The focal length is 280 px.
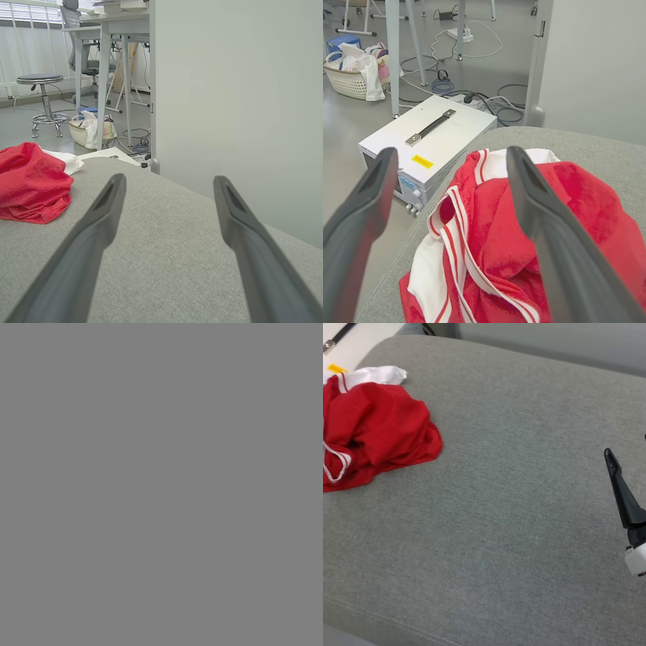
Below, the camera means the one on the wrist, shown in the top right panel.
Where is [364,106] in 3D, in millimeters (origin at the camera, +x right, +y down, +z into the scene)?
(-555, -257, 1193)

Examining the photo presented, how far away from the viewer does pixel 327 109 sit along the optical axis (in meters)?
1.170

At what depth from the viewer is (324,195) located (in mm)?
808

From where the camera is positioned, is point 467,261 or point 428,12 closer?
point 467,261

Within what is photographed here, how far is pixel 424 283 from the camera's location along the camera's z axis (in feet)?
0.824

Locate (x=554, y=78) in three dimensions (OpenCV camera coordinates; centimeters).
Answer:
(16.2, -19.5, 65.8)

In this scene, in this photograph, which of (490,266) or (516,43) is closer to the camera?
(490,266)

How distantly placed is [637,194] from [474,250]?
232mm

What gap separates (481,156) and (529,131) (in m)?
0.197

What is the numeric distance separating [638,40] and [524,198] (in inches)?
23.03

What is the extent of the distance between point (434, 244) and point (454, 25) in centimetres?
213.9

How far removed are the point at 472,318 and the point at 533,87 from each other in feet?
1.938

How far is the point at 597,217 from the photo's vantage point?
235 millimetres

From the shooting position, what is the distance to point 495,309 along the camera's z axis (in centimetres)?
21.0

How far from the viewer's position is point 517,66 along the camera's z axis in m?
1.507

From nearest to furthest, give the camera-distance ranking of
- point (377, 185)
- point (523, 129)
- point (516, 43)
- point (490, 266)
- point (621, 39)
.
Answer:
point (377, 185), point (490, 266), point (523, 129), point (621, 39), point (516, 43)

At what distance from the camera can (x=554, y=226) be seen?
77 mm

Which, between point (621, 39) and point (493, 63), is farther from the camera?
point (493, 63)

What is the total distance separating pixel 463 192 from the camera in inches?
10.30

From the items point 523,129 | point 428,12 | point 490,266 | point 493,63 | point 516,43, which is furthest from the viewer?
point 428,12

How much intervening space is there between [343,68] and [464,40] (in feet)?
2.838

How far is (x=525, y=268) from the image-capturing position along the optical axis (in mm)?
230

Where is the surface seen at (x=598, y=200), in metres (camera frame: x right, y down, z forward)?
(0.091, 0.030, 0.241)
